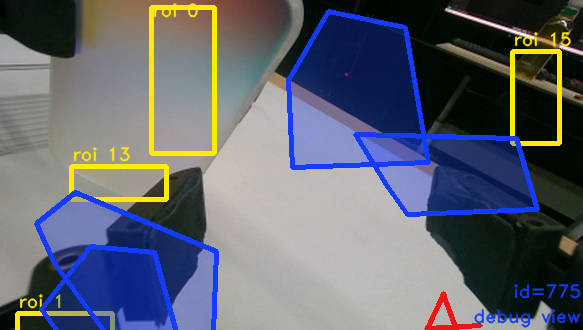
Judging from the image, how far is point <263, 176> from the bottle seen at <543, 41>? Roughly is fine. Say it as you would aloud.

one thousand one hundred fifty-three millimetres

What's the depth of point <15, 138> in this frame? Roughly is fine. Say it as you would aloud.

two hundred fifty-six millimetres

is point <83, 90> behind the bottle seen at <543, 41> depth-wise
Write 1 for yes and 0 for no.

0

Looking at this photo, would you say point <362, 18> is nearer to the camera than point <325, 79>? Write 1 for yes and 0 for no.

1

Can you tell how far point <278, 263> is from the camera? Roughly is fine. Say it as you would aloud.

two hundred thirty millimetres

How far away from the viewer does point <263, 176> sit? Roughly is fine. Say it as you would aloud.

three hundred ten millimetres

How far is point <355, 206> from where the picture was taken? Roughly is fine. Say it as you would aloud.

three hundred thirteen millimetres

